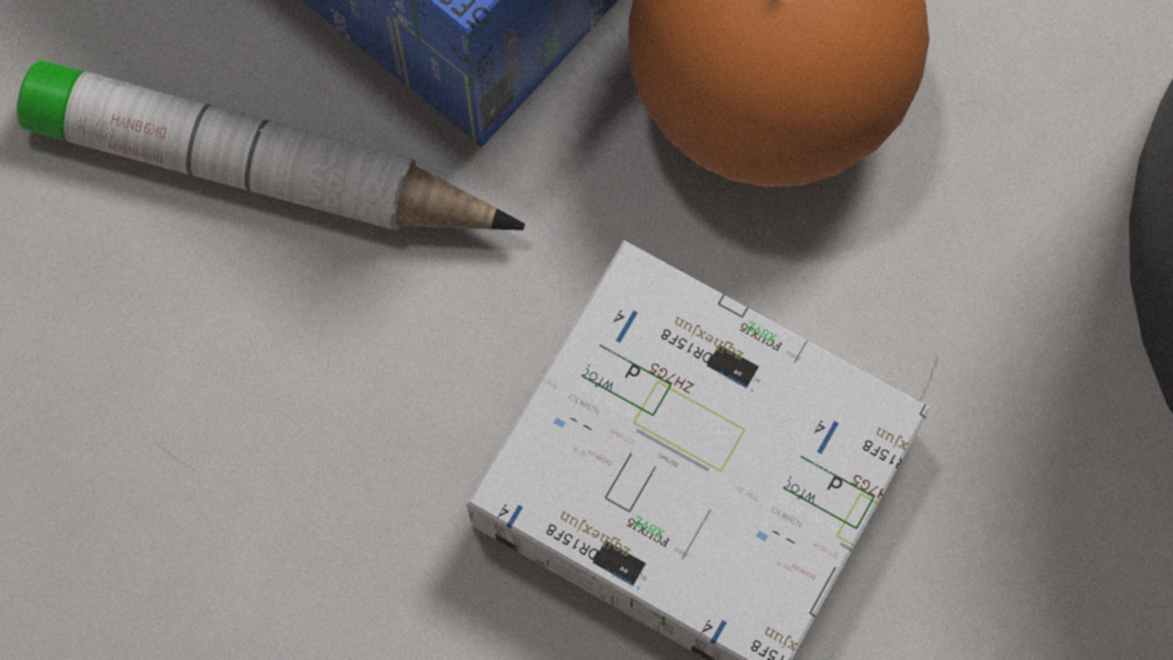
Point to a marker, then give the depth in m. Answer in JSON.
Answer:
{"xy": [245, 151], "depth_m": 0.637}

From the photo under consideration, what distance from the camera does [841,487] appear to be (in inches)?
23.70

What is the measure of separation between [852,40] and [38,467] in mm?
230

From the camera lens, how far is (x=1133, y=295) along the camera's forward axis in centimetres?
64.5

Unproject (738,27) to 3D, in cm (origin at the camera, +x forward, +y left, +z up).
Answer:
(59.3, -3.6, 7.2)

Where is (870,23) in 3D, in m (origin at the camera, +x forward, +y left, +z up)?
(0.597, -0.068, 0.073)

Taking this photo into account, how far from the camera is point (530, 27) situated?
0.618 metres

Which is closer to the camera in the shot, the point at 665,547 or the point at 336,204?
the point at 665,547

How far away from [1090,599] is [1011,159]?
11.7 centimetres

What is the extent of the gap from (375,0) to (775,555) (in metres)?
0.167

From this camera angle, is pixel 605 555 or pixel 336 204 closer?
pixel 605 555

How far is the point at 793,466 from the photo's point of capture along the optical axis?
603 millimetres

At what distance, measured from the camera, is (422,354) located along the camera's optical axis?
25.25 inches

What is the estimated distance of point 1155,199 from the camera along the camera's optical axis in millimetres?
615

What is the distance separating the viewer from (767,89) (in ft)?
1.951

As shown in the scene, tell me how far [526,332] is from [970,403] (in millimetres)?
115

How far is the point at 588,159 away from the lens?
0.655 meters
